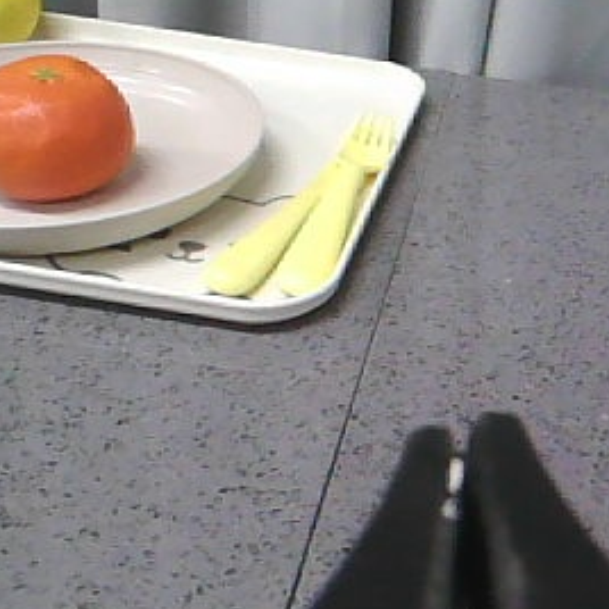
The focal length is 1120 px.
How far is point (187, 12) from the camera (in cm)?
72.5
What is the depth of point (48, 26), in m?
0.677
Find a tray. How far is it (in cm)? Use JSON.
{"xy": [314, 94], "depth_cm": 63.8}
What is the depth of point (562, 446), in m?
0.399
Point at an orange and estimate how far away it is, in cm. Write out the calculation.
Pixel: (46, 121)
Edge pixels: (48, 55), (48, 201)
Apparent size = 201 - 55 = 146 px
Actual size ≈ 6.5 cm
Depth = focal length · actual size / apparent size = 1120 · 6.5 / 146 = 49.9 cm
